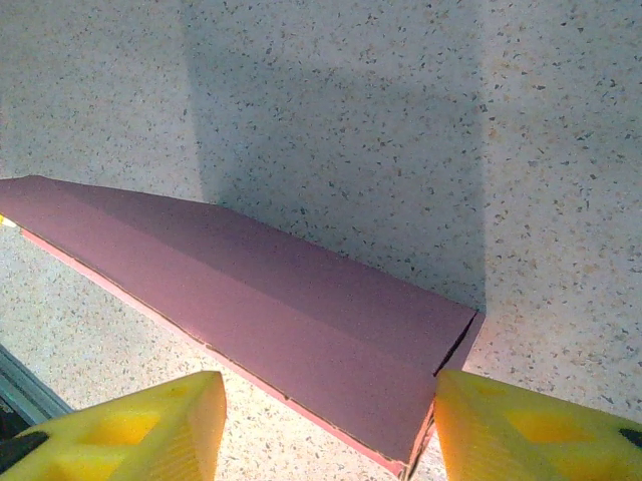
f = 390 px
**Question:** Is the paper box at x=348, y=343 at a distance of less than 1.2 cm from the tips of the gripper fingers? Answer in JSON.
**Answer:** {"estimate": false}

